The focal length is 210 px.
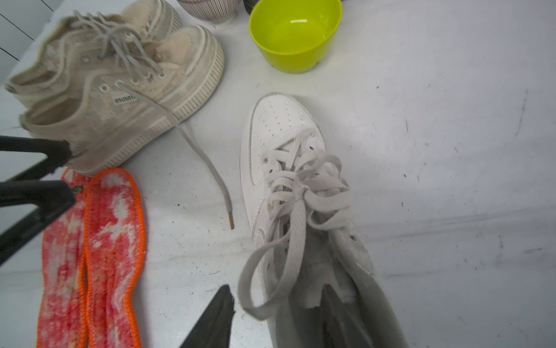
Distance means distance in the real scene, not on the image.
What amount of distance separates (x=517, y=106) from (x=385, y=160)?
148mm

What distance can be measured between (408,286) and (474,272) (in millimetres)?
56

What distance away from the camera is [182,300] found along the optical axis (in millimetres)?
224

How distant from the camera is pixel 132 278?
0.758ft

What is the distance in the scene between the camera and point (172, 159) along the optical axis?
0.287 metres

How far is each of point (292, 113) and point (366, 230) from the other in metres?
0.133

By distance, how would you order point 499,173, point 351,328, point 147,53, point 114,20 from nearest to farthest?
point 351,328 → point 499,173 → point 147,53 → point 114,20

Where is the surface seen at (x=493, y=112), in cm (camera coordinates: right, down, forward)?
(23.4, -6.3, 23.5)

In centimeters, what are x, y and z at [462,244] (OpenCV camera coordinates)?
(16.9, 6.0, 19.7)

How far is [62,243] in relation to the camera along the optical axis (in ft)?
0.868

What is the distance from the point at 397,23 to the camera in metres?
0.299

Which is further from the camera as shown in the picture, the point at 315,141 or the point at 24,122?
the point at 24,122

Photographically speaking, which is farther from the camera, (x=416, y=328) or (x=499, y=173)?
(x=499, y=173)

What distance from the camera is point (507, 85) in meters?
0.243

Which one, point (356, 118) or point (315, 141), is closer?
point (315, 141)

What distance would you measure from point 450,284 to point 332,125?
0.604ft

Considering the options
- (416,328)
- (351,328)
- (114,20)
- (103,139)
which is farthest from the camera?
(114,20)

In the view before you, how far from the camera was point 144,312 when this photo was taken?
0.744 ft

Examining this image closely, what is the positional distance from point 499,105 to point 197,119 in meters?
0.362

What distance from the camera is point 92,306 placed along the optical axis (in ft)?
0.741

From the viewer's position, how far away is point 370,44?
0.294 meters

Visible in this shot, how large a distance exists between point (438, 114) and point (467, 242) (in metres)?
0.131

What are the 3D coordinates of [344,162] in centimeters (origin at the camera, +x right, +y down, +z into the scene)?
(7.5, -1.2, 24.4)
